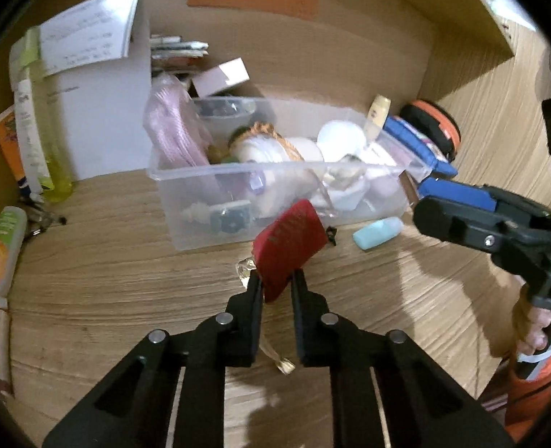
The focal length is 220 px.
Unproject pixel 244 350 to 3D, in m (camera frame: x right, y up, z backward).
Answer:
(-0.011, -0.043, -0.067)

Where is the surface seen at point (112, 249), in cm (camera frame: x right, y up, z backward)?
(-14.4, -2.4, -15.6)

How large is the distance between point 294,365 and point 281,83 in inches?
15.68

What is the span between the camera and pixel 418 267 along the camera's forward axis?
19.9 centimetres

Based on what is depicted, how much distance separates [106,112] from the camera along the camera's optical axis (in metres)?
0.17

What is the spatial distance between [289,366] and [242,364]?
70 millimetres

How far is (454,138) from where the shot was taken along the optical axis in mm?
310

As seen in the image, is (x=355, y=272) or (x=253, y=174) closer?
(x=253, y=174)

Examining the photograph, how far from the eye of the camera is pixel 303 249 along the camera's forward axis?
0.420 ft

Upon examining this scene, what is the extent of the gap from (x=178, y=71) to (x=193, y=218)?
0.617ft

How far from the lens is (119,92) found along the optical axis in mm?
162

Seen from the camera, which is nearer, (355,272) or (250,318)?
(250,318)

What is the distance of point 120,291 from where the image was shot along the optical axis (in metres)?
0.13

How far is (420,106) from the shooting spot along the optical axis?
352 millimetres

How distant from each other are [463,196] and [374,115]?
35.8 centimetres

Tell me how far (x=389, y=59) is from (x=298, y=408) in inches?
22.14

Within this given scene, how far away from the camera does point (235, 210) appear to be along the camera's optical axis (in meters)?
0.15

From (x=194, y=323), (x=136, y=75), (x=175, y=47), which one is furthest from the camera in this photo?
(x=175, y=47)

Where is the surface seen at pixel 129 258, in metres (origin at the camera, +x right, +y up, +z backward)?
(-0.122, -0.030, -0.155)

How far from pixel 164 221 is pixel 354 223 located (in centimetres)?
19.2

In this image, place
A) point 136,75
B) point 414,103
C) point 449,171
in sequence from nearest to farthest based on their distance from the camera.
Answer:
point 136,75 → point 449,171 → point 414,103

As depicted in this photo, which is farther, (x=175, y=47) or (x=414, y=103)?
(x=414, y=103)

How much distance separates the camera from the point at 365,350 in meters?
0.06
